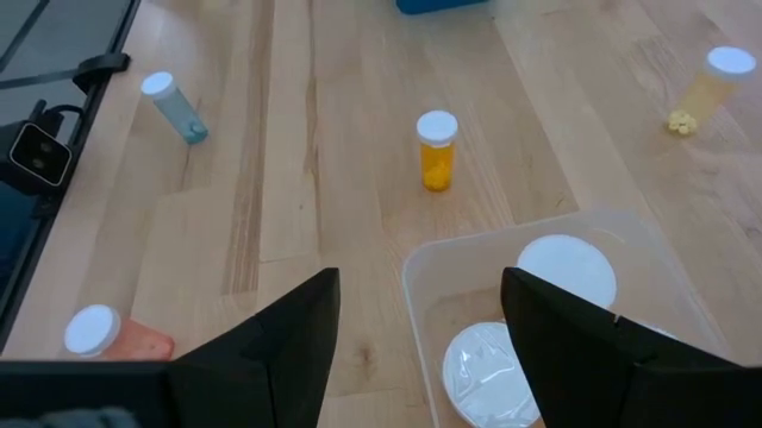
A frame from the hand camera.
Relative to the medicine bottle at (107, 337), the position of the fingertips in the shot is higher.
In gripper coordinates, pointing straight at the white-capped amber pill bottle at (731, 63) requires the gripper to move up.
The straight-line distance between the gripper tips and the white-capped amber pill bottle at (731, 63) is 0.275m.
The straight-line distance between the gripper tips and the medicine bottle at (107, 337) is 0.185m.
